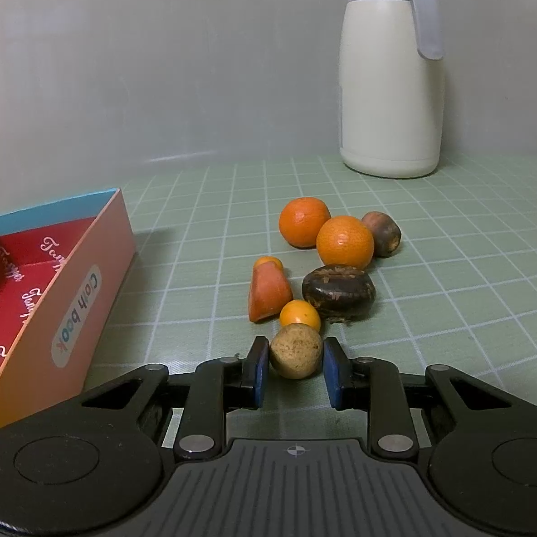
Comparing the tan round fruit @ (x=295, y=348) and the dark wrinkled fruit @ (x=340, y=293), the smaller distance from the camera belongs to the tan round fruit.
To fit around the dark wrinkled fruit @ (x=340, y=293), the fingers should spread 1.5 in.
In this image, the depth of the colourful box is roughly 8.7 in.
